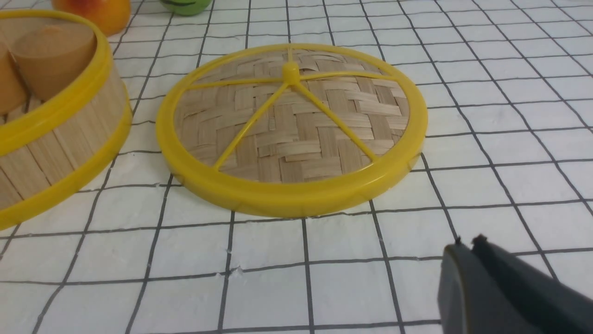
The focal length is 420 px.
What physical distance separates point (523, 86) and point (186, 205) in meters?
0.326

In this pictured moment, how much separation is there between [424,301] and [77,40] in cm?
32.8

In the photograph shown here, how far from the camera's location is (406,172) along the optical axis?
31.3 cm

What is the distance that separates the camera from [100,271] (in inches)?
10.32

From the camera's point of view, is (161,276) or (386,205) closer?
(161,276)

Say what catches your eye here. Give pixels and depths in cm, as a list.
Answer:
- basket [59, 143]: 29.0 cm
- lid [291, 125]: 31.4 cm

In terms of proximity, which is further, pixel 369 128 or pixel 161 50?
pixel 161 50

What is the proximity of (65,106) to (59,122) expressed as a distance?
1.1 cm

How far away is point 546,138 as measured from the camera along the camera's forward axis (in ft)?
1.125

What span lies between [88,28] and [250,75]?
144mm

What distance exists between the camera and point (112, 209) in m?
0.300

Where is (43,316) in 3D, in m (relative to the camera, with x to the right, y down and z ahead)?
(-0.149, 0.081, 0.240)

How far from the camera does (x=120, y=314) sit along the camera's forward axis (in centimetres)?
24.0

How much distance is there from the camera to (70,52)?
334 millimetres

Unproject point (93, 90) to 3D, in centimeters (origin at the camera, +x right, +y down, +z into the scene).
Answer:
(-15.5, -6.2, 30.9)

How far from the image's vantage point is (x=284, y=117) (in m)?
0.320

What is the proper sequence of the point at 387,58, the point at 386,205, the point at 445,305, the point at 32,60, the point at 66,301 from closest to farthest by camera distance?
the point at 445,305 → the point at 66,301 → the point at 386,205 → the point at 32,60 → the point at 387,58

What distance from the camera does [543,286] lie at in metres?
0.087
